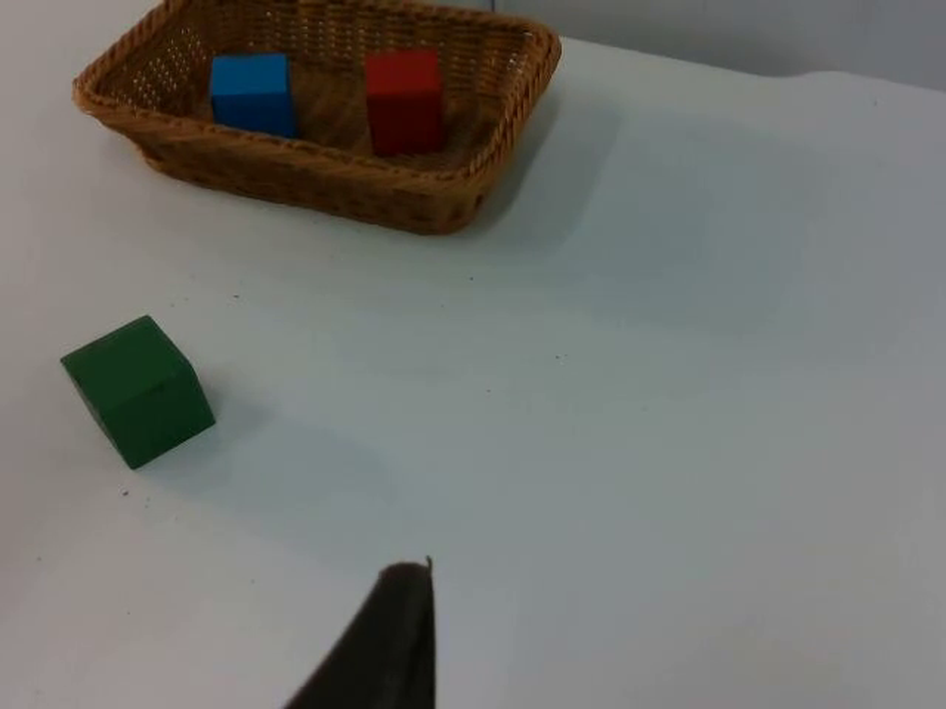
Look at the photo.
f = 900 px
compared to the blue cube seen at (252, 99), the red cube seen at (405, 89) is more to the right in this shot.
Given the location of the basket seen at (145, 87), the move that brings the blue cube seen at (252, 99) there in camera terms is 85 millimetres left, 22 millimetres up and 45 millimetres forward.
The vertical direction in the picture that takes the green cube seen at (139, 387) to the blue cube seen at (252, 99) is up.
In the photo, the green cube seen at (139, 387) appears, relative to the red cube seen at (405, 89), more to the left.
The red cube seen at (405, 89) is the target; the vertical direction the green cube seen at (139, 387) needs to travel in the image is up.
